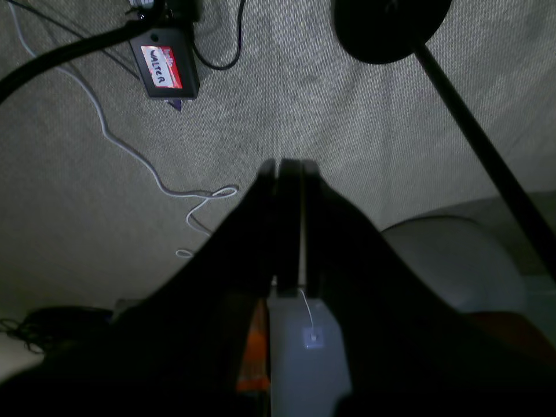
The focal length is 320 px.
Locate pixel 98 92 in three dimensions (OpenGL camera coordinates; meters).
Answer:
(-0.315, 0.204, -0.577)

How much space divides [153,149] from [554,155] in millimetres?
886

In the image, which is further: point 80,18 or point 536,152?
point 536,152

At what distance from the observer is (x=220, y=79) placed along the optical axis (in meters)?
0.551

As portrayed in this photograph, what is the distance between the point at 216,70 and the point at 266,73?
83mm

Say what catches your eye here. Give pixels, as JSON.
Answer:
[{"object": "stickered box", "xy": [164, 66]}, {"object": "thin white cable", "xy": [127, 147]}]

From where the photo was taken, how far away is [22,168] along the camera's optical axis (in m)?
0.721

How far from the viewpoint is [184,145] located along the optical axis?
66.2cm

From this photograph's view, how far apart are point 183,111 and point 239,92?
0.369ft

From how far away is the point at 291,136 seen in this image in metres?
0.642

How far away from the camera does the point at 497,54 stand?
0.520 metres

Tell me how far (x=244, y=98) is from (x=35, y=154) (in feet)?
1.547

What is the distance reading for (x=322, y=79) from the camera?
1.826 feet

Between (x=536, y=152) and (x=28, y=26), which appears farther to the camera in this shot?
(x=536, y=152)

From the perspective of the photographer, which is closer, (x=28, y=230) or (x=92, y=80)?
(x=92, y=80)

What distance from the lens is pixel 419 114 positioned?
0.613 m

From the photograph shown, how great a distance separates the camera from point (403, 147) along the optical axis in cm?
67.5

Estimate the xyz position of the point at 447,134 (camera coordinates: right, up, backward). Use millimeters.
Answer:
(358, 155, -647)
